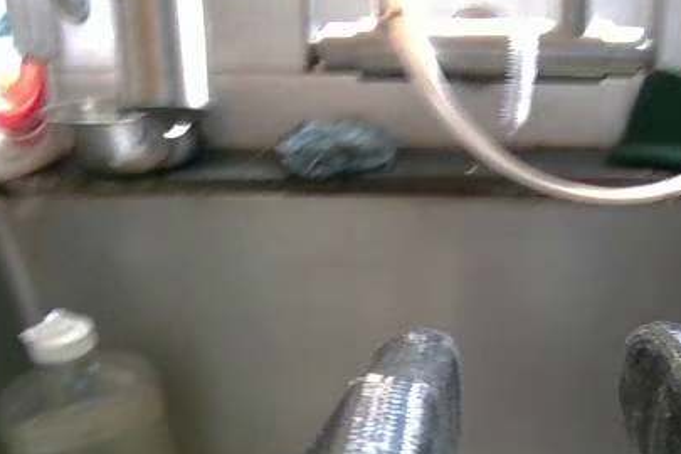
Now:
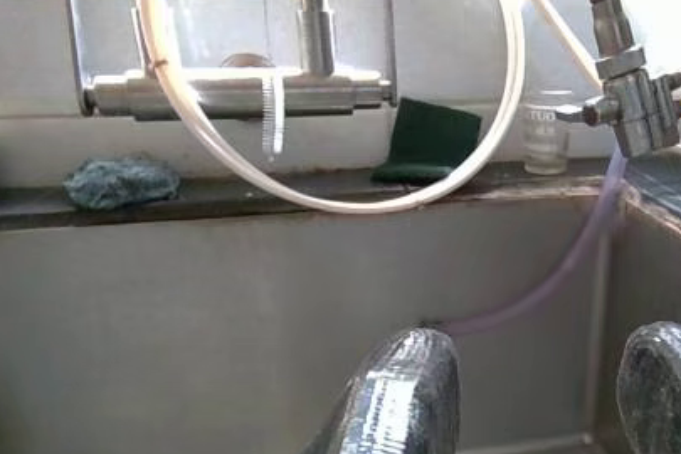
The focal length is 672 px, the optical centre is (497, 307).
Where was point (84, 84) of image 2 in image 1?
[311, 37]
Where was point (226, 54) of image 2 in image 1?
[459, 6]
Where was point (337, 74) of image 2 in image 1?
[588, 34]
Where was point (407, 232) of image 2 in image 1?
[645, 229]
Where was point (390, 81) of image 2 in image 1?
[650, 45]
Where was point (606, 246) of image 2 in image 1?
out of view
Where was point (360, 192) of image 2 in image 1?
[599, 176]
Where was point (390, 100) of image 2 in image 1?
[648, 67]
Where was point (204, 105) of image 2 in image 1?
[441, 64]
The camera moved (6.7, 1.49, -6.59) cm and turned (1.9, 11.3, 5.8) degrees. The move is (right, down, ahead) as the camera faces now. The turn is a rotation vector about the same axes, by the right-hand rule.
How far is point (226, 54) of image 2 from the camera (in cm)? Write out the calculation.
Match in image 1: (459, 6)
Lens distortion: small
With the camera's turn undone = (459, 6) rotated by (-1.9, -11.3, -5.8) degrees = (294, 35)
Shift in x = 294 - 226 = 68 px
Pixels from centre = 294 - 497 = -203 px
Depth = (focal length * move right - pixels from centre * move ahead) / shift = (672 * 6.7 - (-203) * (-6.59)) / 68 = (4502.4 - 1337.77) / 68 = 3164.63 / 68 = 46.5 cm
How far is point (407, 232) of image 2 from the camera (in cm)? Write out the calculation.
Match in image 1: (645, 229)
Lens distortion: small
With the camera's turn undone = (645, 229) rotated by (-1.9, -11.3, -5.8) degrees = (503, 245)
Shift in x = 503 - 407 = 96 px
Pixels from centre = 503 - 497 = 6 px
Depth = (focal length * move right - pixels from centre * move ahead) / shift = (672 * 6.7 - 6 * (-6.59)) / 96 = (4502.4 - (-39.54)) / 96 = 4541.94 / 96 = 47.3 cm
